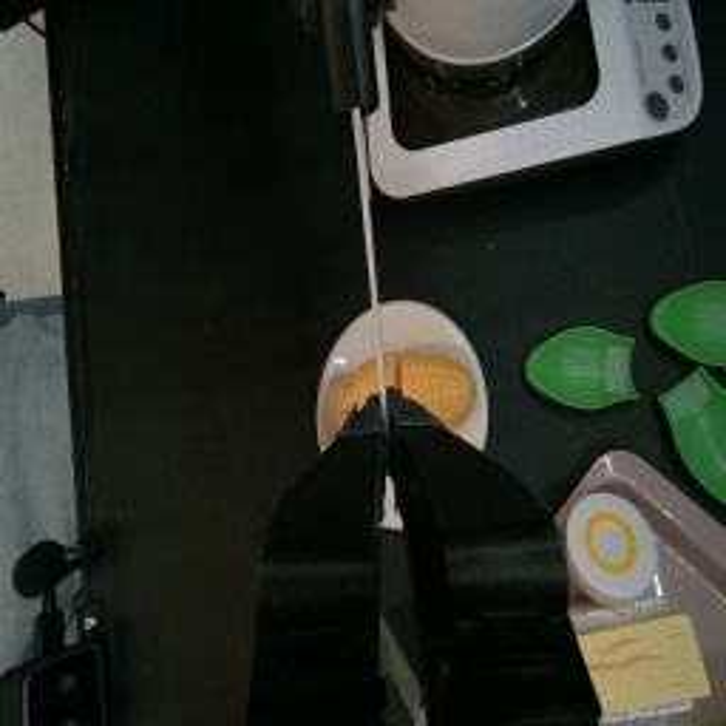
- i need the depth for the point at [168, 55]
- About 398 millimeters from the camera.
- Along the viewing direction, how far away is the point at [233, 148]?
- Approximately 361 millimeters.
- please estimate depth for the point at [699, 602]
- Roughly 236 millimeters from the viewpoint.
- Using depth, how far is the point at [605, 673] from the point at [168, 55]?
- roughly 474 millimeters
- Quick one: depth of the point at [191, 355]?
- Around 333 millimeters.
- Could you estimate how far the point at [341, 557] is from the camera?
- I'd estimate 72 millimeters.
- Which is nearer to us in this shot, the point at [492, 262] or the point at [605, 673]?
- The point at [605, 673] is nearer the lens.
